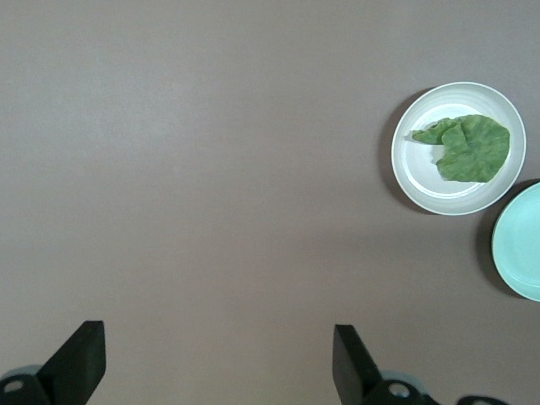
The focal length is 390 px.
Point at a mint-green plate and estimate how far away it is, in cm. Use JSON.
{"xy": [533, 244], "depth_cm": 60.6}
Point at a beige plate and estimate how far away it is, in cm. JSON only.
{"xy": [418, 175], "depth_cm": 59.3}
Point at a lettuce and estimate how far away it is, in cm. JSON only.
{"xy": [467, 145], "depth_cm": 57.6}
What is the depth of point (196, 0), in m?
0.576
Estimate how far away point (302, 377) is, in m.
0.657
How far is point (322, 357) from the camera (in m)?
0.651
